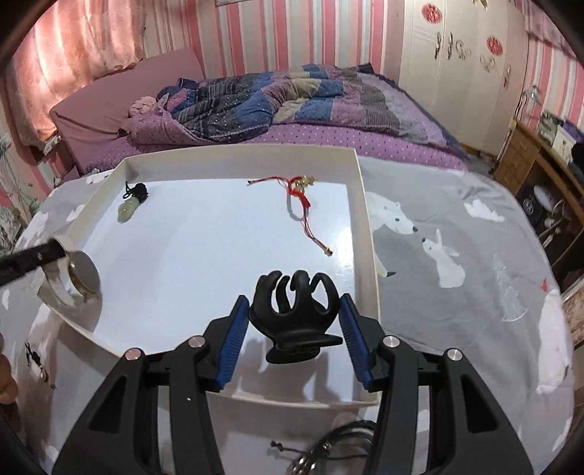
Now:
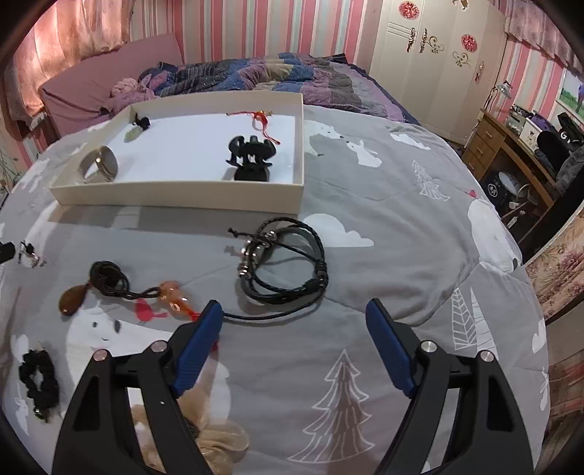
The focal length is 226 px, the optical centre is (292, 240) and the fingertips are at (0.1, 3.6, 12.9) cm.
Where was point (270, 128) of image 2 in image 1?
[314, 215]
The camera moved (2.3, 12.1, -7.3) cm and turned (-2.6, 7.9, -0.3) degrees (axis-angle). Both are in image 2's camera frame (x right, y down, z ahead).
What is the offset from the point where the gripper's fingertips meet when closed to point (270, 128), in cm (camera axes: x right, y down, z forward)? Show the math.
Same point in image 1: (314, 215)
Lens distortion: too large to triangulate
Depth by eye ≈ 28.4 cm
Right of the camera ≈ -3.1 cm
Down from the camera ≈ -15.4 cm
Offset = (right, down, depth) - fingertips = (-3.1, -15.4, 28.4) - (0.1, 3.6, 12.9) = (-3.2, -19.0, 15.5) cm
Between the fingers? no
